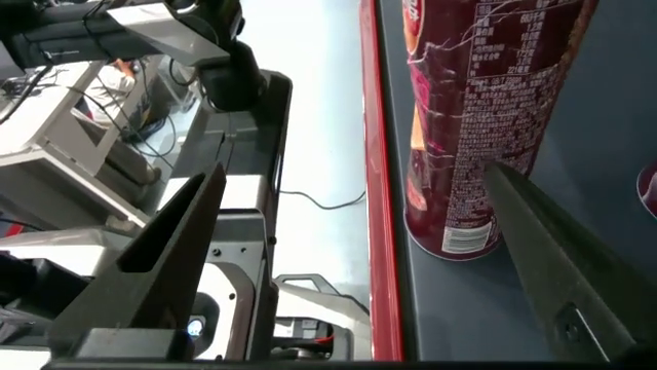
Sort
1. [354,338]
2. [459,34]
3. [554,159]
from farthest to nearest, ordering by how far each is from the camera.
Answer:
1. [354,338]
2. [554,159]
3. [459,34]

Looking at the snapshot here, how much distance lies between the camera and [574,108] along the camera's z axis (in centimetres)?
24.2

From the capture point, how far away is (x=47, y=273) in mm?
261

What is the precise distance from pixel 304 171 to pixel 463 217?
49.94 inches

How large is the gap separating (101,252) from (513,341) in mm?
391

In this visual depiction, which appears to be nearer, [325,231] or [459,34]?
[459,34]

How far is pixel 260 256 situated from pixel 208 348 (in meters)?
0.108

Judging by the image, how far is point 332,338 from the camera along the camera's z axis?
90.3cm

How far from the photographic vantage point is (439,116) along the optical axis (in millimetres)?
133

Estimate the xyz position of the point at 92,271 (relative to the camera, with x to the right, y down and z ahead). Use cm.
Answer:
(-24.4, 9.0, 34.7)

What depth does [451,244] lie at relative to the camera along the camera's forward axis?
192 mm

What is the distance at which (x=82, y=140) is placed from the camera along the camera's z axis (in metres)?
1.010

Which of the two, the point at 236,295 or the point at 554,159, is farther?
the point at 236,295

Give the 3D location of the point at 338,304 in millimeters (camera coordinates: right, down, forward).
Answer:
(28, 331, 928)

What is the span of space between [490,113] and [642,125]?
0.178m

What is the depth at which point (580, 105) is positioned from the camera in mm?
242

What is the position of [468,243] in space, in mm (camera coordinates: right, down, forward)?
(79, 33, 188)

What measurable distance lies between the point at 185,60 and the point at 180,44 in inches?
1.01

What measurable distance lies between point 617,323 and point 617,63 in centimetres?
27.9

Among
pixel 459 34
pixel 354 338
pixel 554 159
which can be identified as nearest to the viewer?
pixel 459 34

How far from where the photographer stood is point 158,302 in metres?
0.078

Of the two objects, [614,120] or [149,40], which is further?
[149,40]

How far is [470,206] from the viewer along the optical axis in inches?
6.51
